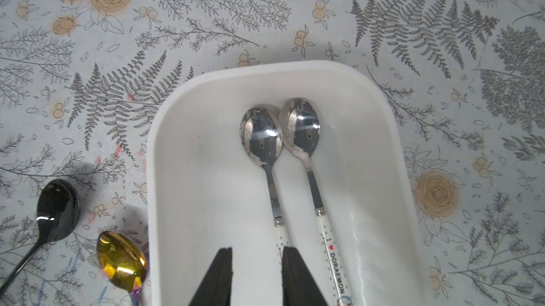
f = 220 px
The gripper's vertical error to the white printed handle seen at (341, 287), expressed in its own frame, is 3.9 inches down.
Depth-wise, along the approach, the black spoon seen at (58, 203) lies in front of the fingers by 2.7 inches.
In image space, the end effector points at the silver spoon seen at (299, 117) after moving up.
The axial distance from the jaws to the white printed handle seen at (341, 287) is 1.9 inches.
The off-center distance of the white printed handle seen at (341, 287) from the gripper centerline is 2.7 inches right.
The off-center distance of the silver spoon seen at (299, 117) from the gripper centerline is 1.3 inches right.
